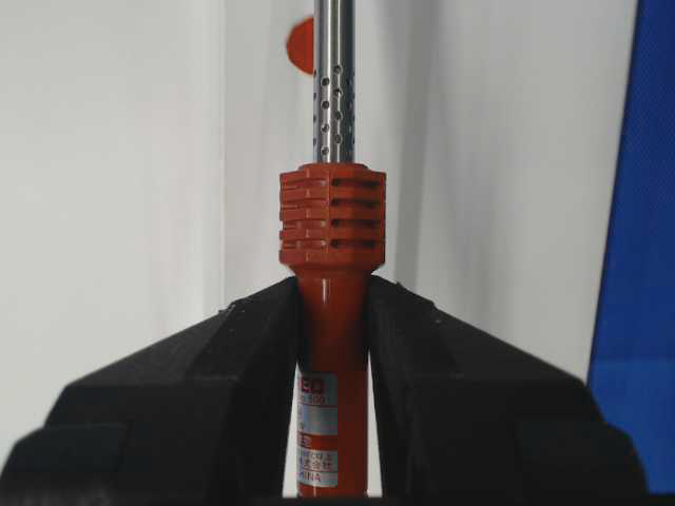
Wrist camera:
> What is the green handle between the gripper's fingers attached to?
The handle is red, attached to a metal barrel.
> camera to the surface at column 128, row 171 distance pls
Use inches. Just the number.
8.4
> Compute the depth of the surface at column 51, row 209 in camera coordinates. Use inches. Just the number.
8.4
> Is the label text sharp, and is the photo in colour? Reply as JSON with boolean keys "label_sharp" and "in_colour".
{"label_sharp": false, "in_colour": true}
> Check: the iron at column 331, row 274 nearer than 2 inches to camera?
no
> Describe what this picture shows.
A black two-fingered gripper holds a soldering iron with a red handle and a perforated metal barrel, above a pale surface with a blue strip at the right.
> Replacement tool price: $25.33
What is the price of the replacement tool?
The replacement tool costs $25.33.
